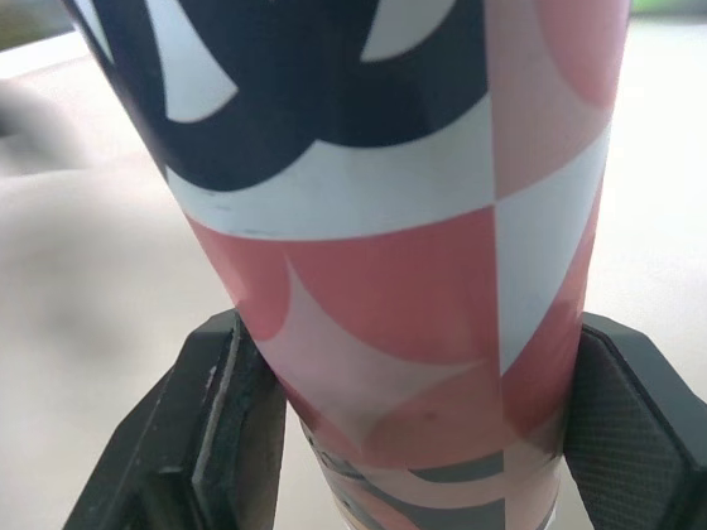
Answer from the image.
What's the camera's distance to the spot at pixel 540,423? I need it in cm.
Estimated at 7.0 cm.
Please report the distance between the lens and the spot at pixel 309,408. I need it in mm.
The camera is 68 mm from the spot at pixel 309,408.
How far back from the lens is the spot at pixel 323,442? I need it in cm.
Around 7.3 cm.
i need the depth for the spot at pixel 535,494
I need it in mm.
Roughly 79 mm from the viewpoint.
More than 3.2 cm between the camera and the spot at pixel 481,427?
yes
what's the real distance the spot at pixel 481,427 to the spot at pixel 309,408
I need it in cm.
Estimated: 2.3 cm.
